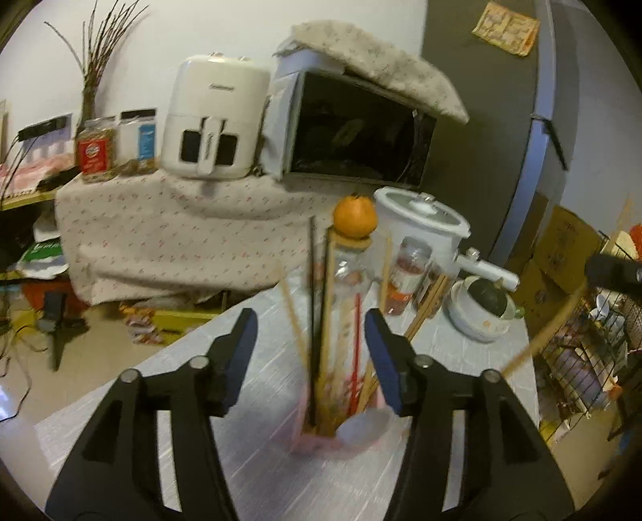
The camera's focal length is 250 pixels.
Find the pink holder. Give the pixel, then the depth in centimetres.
(x=313, y=440), 15.5 centimetres
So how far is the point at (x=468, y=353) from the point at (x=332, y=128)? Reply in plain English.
From the point at (x=468, y=353) to the point at (x=332, y=128) it is 55.6 centimetres.
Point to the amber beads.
I can't spot any amber beads.
